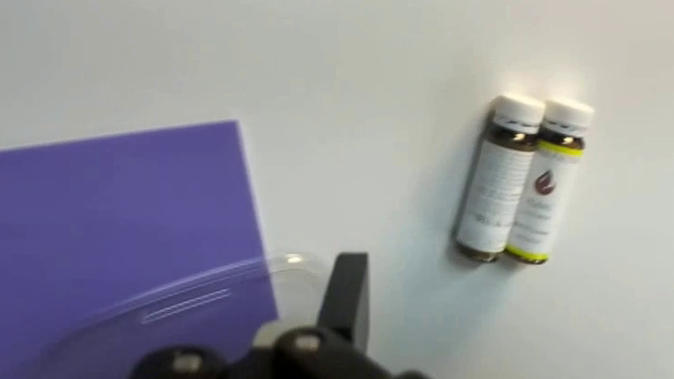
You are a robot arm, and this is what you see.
### What distance is there between pixel x=66, y=206 and pixel x=560, y=6? In cm, please. Reply in plain English.
Somewhere around 23.9cm.

### Looking at this photo, what's the depth of pixel x=468, y=252? In cm, please. Reply in plain English.
Approximately 31.7cm.

### Is pixel x=583, y=284 less than 20cm out from the lens?
no

### How far is pixel x=583, y=284 from pixel x=117, y=343? In cm, please. Reply in plain English.
approx 23.8cm

### If I'm looking through this camera, how far away is pixel x=169, y=306? In cm, please. Reply in plain English.
Maybe 33.2cm.

### What's the depth of pixel x=530, y=156 in this frame? In cm, please. Reply in plain English.
Depth: 30.4cm.

### distance pixel x=530, y=156 and pixel x=468, y=252
In cm, please. Reply in plain English.
The distance is about 5.5cm.

### what depth is pixel x=560, y=6 at
In cm, please. Reply in plain English.
It's 30.4cm away.

